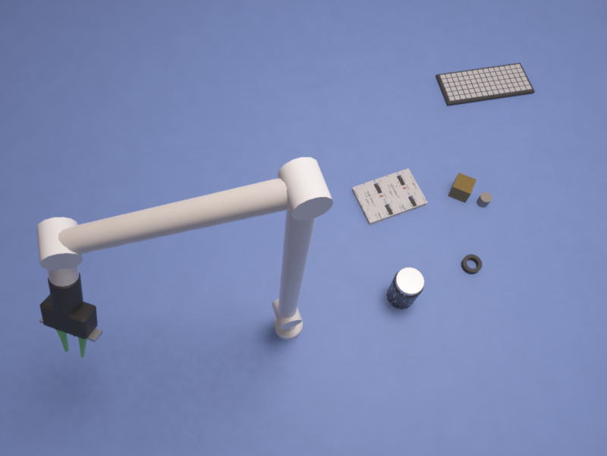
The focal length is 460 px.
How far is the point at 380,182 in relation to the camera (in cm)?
138.0

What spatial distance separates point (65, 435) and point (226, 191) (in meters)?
0.871

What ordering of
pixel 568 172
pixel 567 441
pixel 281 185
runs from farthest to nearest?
pixel 568 172 > pixel 567 441 > pixel 281 185

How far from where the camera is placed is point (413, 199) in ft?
4.442

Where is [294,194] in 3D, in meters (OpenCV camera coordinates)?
(-0.012, -0.041, 0.566)

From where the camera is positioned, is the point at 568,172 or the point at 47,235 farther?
the point at 568,172

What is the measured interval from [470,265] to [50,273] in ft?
3.378

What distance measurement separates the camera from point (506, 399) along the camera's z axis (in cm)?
113.3

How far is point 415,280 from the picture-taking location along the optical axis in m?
1.127

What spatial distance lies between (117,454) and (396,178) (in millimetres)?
1035

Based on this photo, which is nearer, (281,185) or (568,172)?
(281,185)

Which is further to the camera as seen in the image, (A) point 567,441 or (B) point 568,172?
(B) point 568,172

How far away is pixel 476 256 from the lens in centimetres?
127.4

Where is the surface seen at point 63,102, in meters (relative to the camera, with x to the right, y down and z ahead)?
(-0.800, -0.418, 1.535)

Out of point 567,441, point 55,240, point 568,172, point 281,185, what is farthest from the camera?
point 568,172

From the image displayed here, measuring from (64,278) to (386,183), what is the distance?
36.75 inches

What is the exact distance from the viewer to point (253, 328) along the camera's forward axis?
3.969 ft

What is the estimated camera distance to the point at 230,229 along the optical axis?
52.49 inches

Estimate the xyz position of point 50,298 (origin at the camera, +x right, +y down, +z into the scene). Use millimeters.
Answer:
(-428, 119, 778)

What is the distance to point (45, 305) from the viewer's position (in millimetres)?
767

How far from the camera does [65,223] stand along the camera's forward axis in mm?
684

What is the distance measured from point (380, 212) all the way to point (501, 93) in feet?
2.026

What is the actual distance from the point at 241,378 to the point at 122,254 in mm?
487
